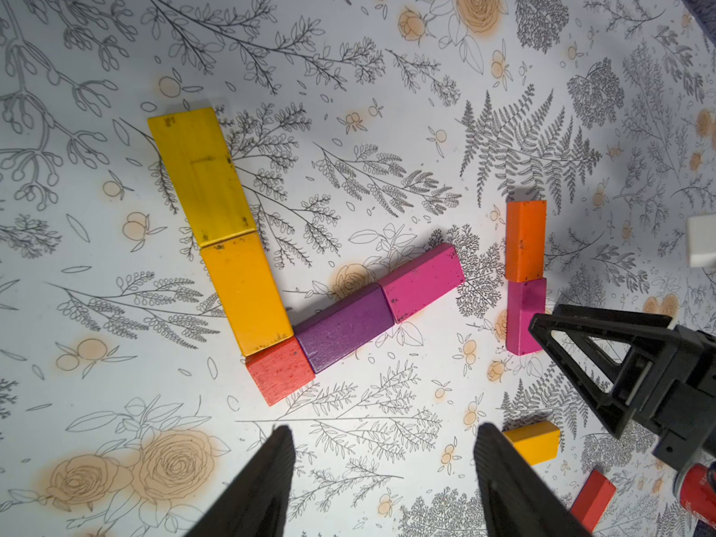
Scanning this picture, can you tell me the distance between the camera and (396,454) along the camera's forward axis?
0.772ft

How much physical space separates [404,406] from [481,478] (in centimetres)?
15.1

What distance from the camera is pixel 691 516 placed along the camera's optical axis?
437mm

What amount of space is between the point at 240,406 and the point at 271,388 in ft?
0.089

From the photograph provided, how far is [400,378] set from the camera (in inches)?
8.93

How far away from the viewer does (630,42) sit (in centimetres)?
25.6

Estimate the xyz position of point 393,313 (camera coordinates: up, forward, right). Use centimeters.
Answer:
(-2.8, 20.1, 2.5)

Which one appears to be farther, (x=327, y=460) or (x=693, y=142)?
(x=693, y=142)

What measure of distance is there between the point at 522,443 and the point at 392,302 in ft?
0.620

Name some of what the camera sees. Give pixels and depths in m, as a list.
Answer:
- red block (280, 372): 0.182 m

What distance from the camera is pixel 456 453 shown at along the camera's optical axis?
256 mm

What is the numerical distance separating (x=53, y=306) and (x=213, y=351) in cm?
7.3

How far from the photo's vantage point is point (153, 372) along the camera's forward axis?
175 mm

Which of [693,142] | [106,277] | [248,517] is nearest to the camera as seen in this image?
[248,517]

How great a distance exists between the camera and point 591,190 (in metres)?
0.265

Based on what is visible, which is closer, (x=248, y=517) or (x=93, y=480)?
(x=248, y=517)

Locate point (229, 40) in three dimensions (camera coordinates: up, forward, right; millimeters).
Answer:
(112, 163, -66)

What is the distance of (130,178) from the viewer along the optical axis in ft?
0.522
